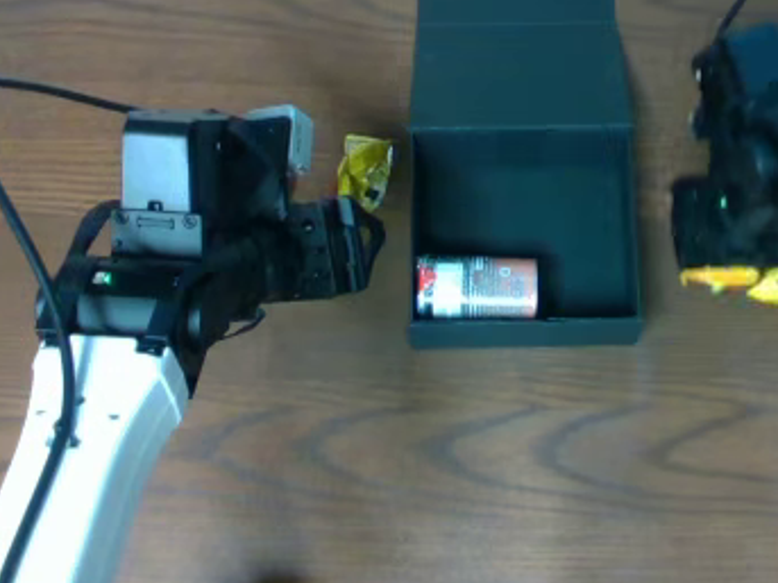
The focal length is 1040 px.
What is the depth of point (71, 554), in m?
0.441
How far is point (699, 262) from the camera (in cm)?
73.8
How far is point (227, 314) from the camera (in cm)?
58.6
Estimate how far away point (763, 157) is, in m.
0.577
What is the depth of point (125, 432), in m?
0.483
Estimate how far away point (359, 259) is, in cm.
70.2
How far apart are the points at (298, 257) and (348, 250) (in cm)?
3.4
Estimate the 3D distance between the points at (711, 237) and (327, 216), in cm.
27.0
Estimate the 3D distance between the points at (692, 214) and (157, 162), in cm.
36.8
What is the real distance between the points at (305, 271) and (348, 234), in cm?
3.7
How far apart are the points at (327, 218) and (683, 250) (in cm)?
25.0
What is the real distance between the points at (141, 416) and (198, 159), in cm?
16.0
